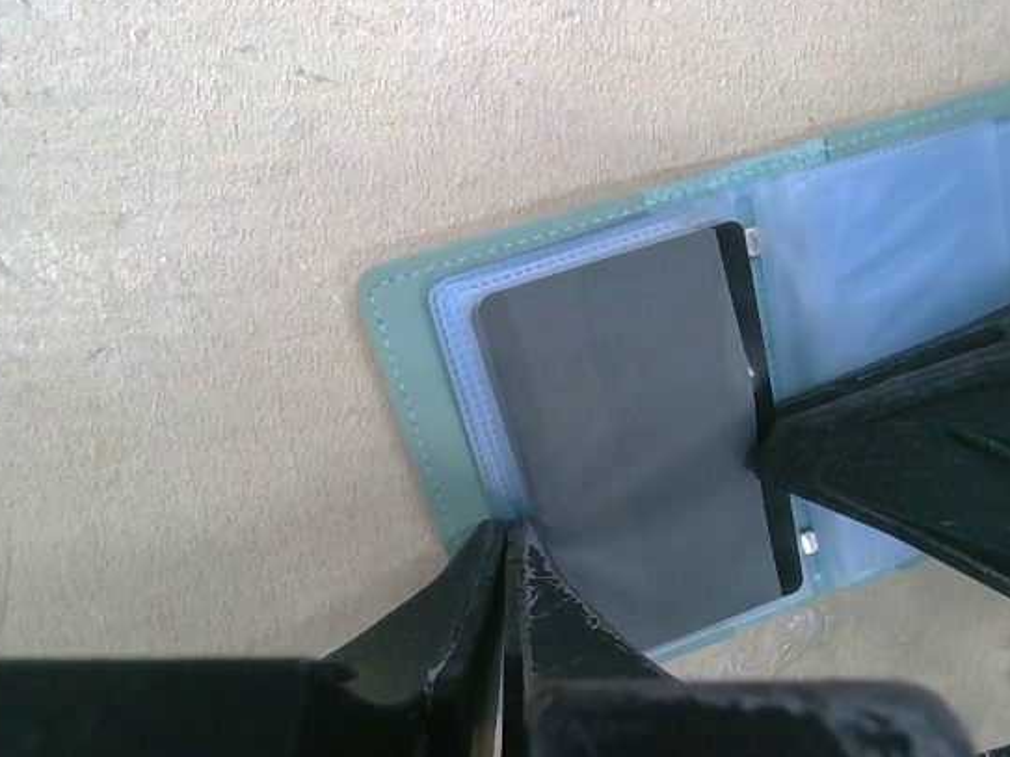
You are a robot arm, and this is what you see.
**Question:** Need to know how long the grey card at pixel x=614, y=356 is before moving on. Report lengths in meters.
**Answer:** 0.087 m

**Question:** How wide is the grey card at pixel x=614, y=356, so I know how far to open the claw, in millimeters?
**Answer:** 52 mm

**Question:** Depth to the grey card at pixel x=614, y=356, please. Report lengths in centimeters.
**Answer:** 14.9 cm

